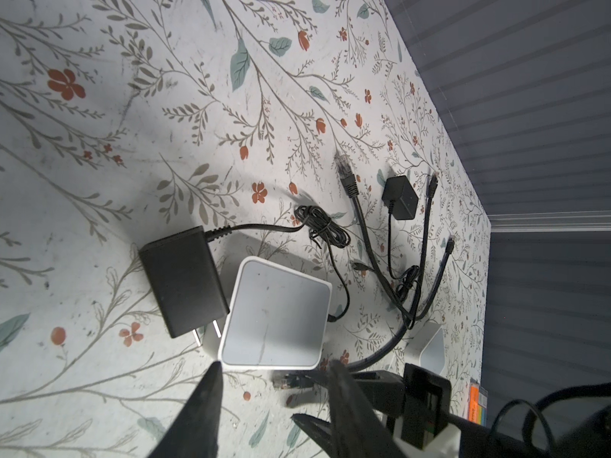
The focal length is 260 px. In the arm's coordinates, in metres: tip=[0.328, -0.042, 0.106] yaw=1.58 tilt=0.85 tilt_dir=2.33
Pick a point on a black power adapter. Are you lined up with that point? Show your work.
Black power adapter: pixel (182, 282)
Where the gripper would land if it went straight down: (196, 333)
Gap right in the image: about -0.009 m
Gap up in the image: about 0.027 m
Image right, in the arm's axes = (cos(yaw), sin(yaw)) = (cos(1.58), sin(1.58)) = (-0.009, 1.000)
Image up, in the arm's axes = (-sin(yaw), cos(yaw)) = (-1.000, -0.009)
Move = gap right * image right + gap up * image up = -0.009 * (-0.009, 1.000) + 0.027 * (-1.000, -0.009) = (-0.027, -0.009) m
Goal = tip + move = (0.328, -0.042) + (-0.027, -0.009) = (0.301, -0.051) m
Length of the move = sqrt((-0.027)^2 + (-0.009)^2) = 0.028 m
Lined up (within 0.02 m)? 0.028 >= 0.02, so no
